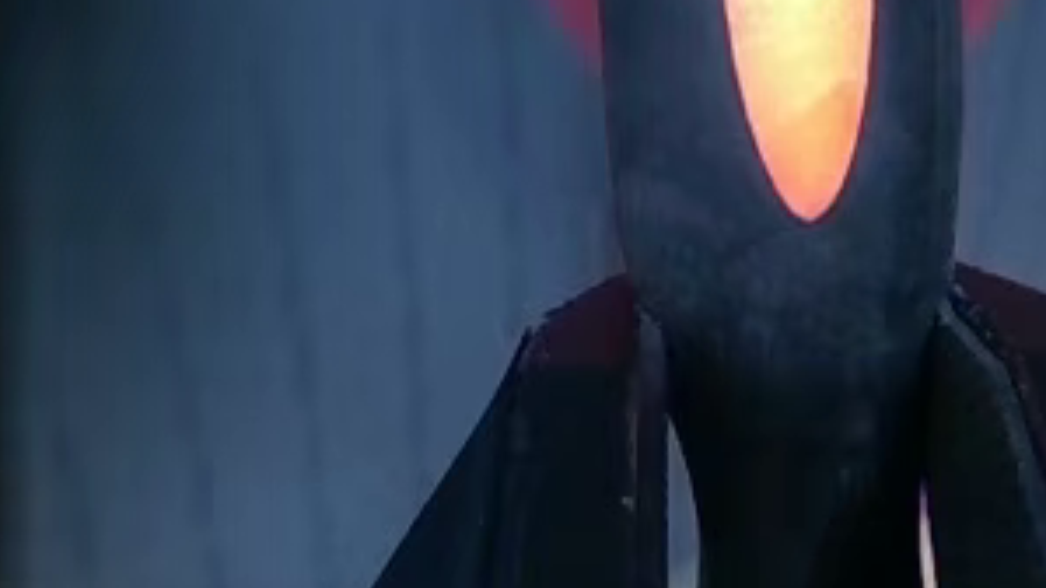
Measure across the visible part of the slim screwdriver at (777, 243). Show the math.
Real size: about 2.2 cm
Edges: (625, 254), (950, 231)
Apparent size = sqrt((950 - 625)^2 + (254 - 231)^2) = 326 px
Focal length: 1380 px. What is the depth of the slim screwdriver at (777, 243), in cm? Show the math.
Depth = focal length * real size / apparent size = 1380 * 2.2 / 326 = 9.3 cm
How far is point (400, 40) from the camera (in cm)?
28.6
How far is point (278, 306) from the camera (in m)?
0.302
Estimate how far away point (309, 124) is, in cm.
28.4
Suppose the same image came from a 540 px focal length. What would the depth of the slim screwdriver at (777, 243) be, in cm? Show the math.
Depth = focal length * real size / apparent size = 540 * 2.2 / 326 = 3.6 cm
